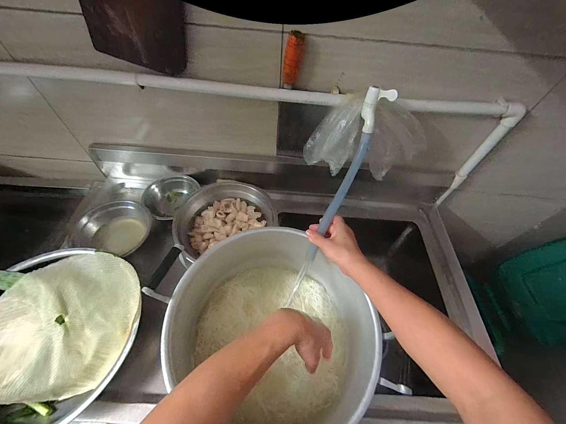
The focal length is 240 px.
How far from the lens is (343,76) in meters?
0.54

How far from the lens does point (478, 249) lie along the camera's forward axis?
108.0cm

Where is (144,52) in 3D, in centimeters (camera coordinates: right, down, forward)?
(-28.9, -33.3, 49.8)

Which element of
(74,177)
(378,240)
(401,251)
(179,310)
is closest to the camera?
(179,310)

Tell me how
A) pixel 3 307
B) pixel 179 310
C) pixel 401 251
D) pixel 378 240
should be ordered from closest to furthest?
pixel 179 310 < pixel 3 307 < pixel 401 251 < pixel 378 240

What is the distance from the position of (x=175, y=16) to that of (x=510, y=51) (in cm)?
69.1

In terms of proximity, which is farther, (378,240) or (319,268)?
(378,240)

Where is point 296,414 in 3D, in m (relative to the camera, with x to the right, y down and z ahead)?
(0.024, 0.354, 0.416)

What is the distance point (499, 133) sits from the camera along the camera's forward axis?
61.2cm

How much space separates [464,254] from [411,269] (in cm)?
52.2

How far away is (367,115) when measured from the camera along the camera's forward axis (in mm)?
485

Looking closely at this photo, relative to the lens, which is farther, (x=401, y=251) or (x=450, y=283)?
(x=401, y=251)

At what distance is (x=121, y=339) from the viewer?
1.524 feet

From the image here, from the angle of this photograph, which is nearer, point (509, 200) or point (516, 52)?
point (516, 52)

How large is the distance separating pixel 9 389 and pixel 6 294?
0.605 feet

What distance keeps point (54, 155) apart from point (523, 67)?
1666 millimetres

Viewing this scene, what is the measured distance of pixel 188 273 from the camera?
40.9cm

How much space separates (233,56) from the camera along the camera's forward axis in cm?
52.9

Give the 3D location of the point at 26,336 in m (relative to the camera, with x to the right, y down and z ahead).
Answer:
(-0.503, 0.244, 0.466)

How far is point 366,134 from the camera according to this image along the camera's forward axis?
491 millimetres

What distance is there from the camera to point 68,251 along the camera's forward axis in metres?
0.55

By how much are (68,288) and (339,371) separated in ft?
1.90

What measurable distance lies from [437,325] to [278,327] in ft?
0.66
